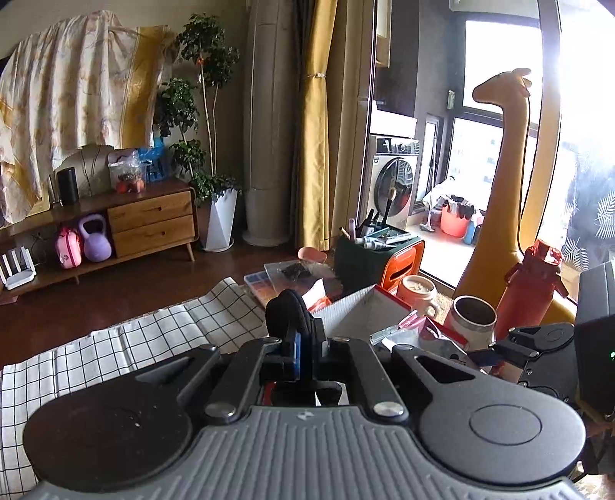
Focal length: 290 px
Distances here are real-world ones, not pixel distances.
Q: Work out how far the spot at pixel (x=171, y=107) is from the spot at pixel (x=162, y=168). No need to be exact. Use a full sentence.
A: The actual distance between the spot at pixel (x=171, y=107) and the spot at pixel (x=162, y=168) is close to 0.4m.
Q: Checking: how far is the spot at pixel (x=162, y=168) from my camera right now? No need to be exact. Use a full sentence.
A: From where the picture was taken, the spot at pixel (x=162, y=168) is about 1.6m away.
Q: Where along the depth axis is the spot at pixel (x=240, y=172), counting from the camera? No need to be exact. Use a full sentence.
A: The estimated depth of the spot at pixel (x=240, y=172) from the camera is 1.8m.
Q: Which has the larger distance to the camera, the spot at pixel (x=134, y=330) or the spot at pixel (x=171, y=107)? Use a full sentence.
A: Of the spot at pixel (x=134, y=330) and the spot at pixel (x=171, y=107), the one farther from the camera is the spot at pixel (x=171, y=107).
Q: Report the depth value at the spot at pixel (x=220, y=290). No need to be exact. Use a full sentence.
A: In this image, the depth of the spot at pixel (x=220, y=290) is roughly 0.6m.
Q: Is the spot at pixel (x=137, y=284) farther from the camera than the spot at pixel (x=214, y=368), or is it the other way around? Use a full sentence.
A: Comparing the spot at pixel (x=137, y=284) with the spot at pixel (x=214, y=368), the object at greater depth is the spot at pixel (x=137, y=284).
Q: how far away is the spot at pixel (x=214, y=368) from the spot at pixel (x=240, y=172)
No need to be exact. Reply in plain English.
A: Straight-line distance, the spot at pixel (x=240, y=172) to the spot at pixel (x=214, y=368): 1.8m.
